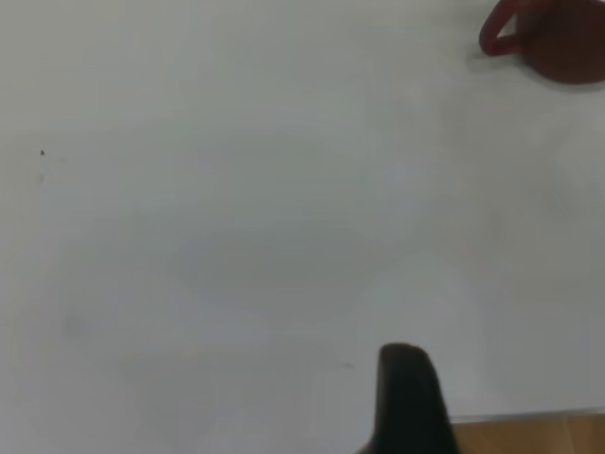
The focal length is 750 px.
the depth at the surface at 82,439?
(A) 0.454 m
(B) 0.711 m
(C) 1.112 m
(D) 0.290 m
(A) 0.454 m

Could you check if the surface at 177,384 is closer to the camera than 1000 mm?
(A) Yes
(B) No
(A) Yes

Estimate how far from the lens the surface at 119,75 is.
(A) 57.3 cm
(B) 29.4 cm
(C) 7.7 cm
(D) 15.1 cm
(A) 57.3 cm

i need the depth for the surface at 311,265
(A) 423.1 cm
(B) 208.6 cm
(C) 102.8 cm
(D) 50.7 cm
(D) 50.7 cm

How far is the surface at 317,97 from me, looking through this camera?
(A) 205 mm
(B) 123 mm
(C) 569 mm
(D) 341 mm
(C) 569 mm

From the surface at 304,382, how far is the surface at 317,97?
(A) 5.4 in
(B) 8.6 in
(B) 8.6 in

